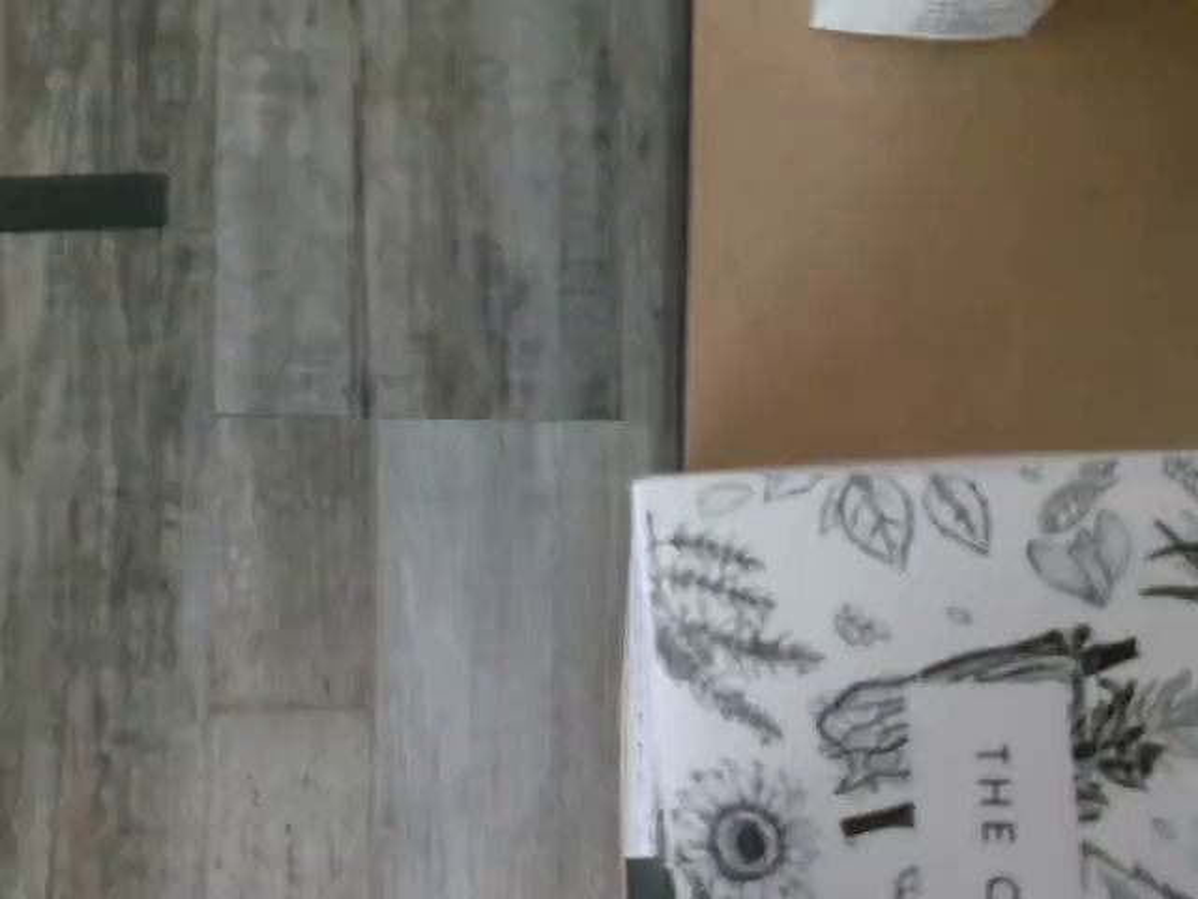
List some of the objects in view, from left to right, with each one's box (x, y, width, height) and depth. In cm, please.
1. black tape strip: [0, 174, 168, 58]; 37.8 cm
2. brown cardboard box: [687, 0, 511, 468]; 30.7 cm

